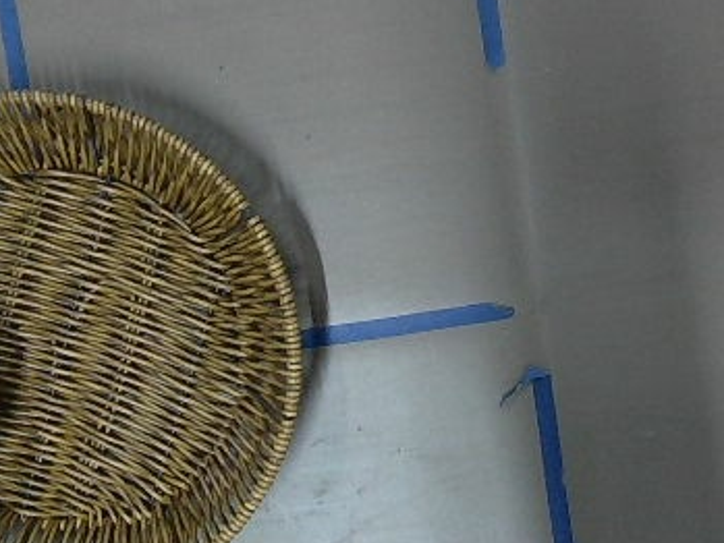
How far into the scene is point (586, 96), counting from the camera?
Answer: 18.3 inches.
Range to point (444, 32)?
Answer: 18.5 inches.
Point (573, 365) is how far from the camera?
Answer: 18.7 inches.
